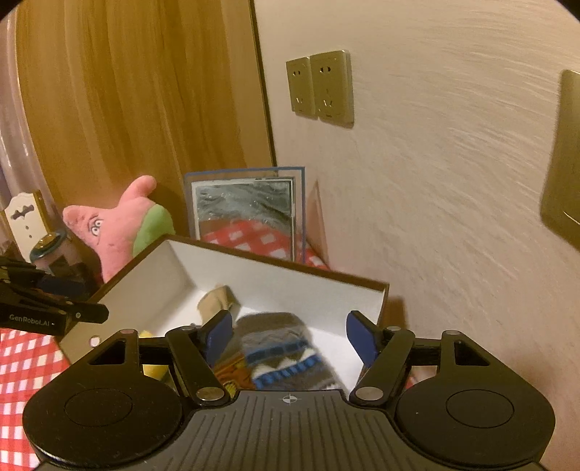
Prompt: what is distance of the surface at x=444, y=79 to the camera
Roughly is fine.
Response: 0.14 m

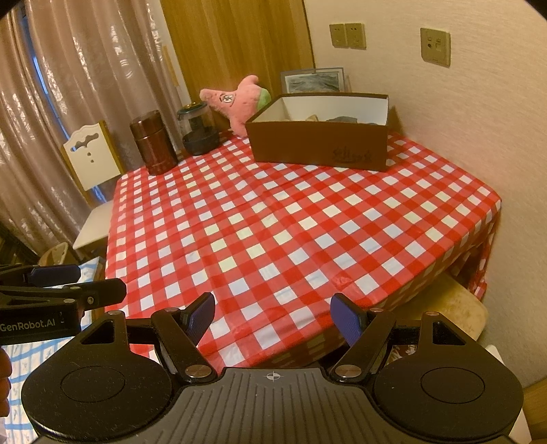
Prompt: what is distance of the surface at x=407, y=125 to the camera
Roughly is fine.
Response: 0.60 m

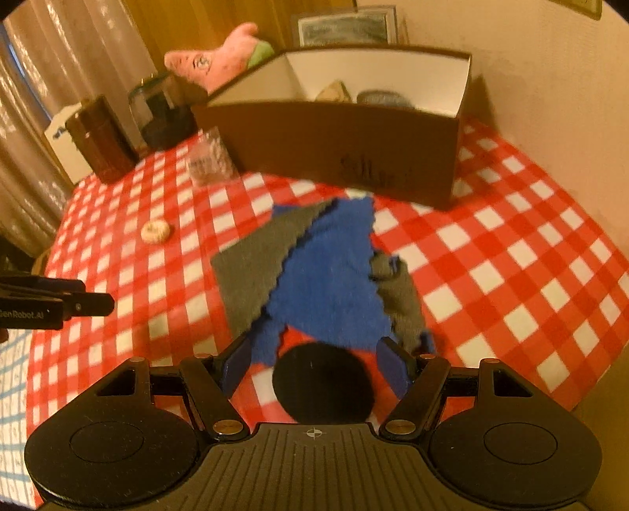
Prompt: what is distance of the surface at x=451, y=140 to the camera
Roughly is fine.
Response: 0.22 m

